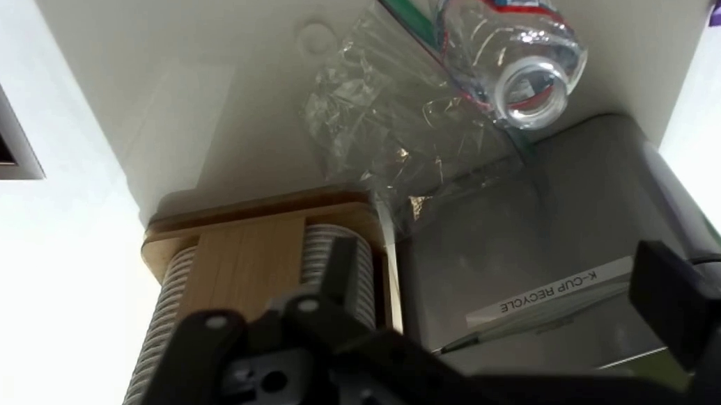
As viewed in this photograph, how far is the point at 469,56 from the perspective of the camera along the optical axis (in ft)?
0.755

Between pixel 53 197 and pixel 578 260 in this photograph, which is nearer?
pixel 578 260

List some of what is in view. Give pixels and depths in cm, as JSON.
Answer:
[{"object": "bottle", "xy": [511, 44], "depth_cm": 21.4}]

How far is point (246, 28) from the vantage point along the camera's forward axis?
14.74 inches

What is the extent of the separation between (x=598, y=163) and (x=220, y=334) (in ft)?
1.170

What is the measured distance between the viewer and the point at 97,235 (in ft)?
1.678

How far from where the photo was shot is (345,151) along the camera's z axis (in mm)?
438

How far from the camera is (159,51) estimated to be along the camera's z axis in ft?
1.265

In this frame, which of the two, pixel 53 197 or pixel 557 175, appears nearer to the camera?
pixel 557 175

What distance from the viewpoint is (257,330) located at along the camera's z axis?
4.60 inches

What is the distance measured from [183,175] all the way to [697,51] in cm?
43.5

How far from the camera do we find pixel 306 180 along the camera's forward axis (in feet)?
1.527

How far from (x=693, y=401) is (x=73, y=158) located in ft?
1.568

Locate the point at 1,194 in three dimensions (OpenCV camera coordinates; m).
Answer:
(-0.314, -0.007, 0.475)

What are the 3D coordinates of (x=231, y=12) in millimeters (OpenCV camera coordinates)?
(-90, -134, 367)

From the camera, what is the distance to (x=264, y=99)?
412 mm

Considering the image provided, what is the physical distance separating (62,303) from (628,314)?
56.0cm

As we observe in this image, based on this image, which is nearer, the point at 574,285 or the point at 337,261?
the point at 337,261
